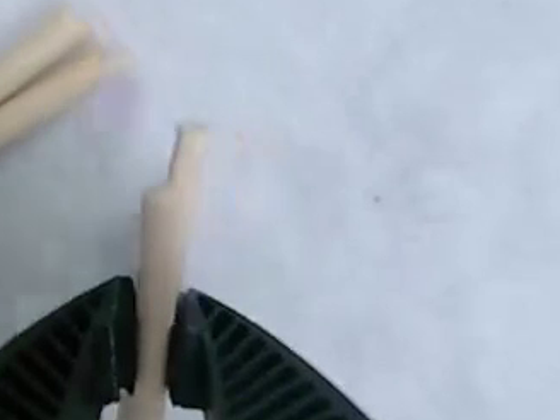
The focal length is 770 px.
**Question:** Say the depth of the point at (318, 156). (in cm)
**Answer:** The camera depth at the point at (318, 156) is 12.8 centimetres.

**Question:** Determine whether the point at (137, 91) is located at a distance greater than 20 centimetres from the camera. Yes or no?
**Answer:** no

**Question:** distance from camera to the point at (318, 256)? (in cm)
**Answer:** The distance between the lens and the point at (318, 256) is 13.5 centimetres.

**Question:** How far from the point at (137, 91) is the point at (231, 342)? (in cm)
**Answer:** The distance from the point at (231, 342) to the point at (137, 91) is 4.2 centimetres.

